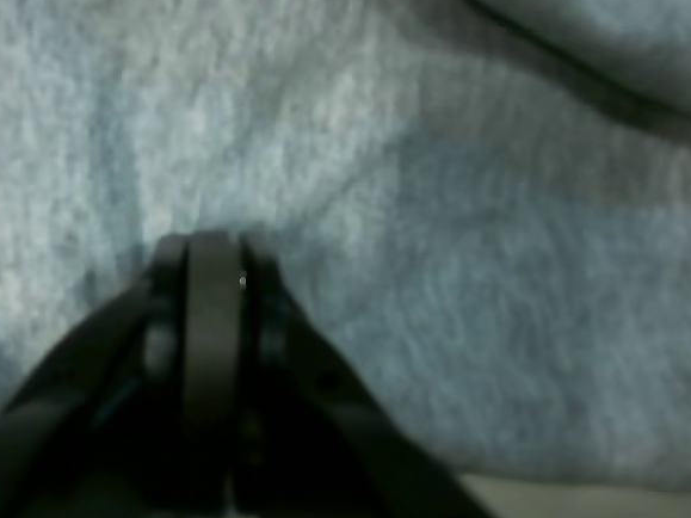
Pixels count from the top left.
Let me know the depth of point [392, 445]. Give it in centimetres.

7.5 cm

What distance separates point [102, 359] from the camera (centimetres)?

8.3 cm

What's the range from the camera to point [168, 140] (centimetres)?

12.4 cm

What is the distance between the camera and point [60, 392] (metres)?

0.077 m

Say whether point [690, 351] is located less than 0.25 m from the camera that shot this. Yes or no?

yes

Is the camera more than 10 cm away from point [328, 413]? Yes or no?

no

